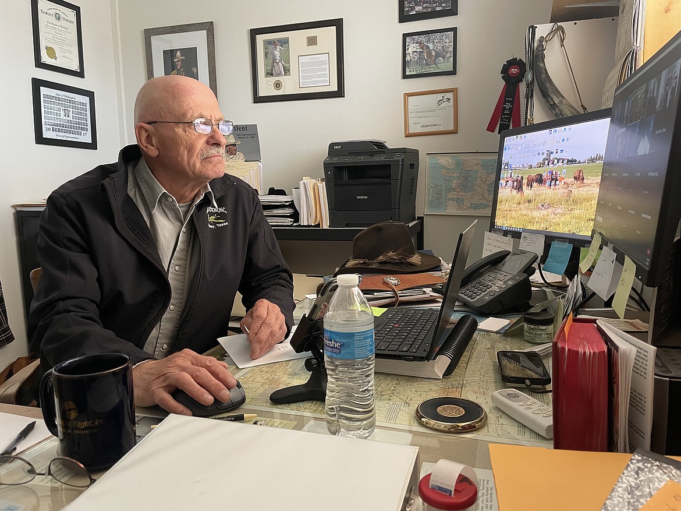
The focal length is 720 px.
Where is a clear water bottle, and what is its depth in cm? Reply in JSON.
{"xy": [349, 362], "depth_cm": 90.5}
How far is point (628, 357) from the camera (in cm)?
79.3
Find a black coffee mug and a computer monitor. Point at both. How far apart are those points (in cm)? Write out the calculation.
Black coffee mug: pixel (91, 407), depth ~ 79.8 cm
Computer monitor: pixel (551, 177), depth ~ 156.5 cm
Gap in the image plane ~ 80.8 cm
Depth gap = 156.5 - 79.8 = 76.7 cm
Distance = sqrt(gap in the image plane**2 + depth gap**2) = sqrt(80.8**2 + 76.7**2) = 111.4 cm
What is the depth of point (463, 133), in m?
2.83
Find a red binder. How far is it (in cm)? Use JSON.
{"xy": [580, 387], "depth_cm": 80.9}
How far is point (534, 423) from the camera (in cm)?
90.4
